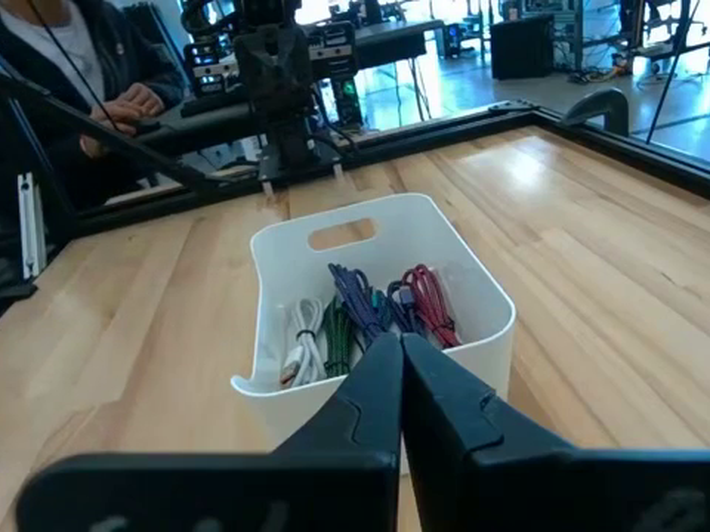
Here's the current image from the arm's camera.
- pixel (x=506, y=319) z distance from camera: 24 cm
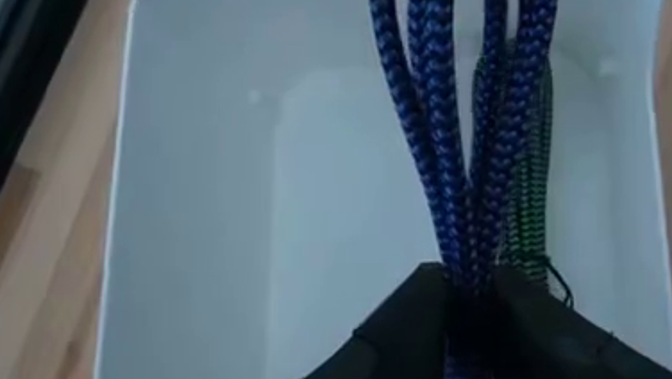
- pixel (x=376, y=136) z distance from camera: 22 cm
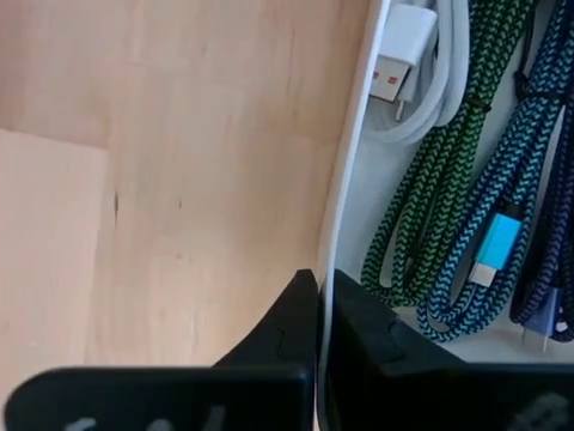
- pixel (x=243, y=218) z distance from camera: 15 cm
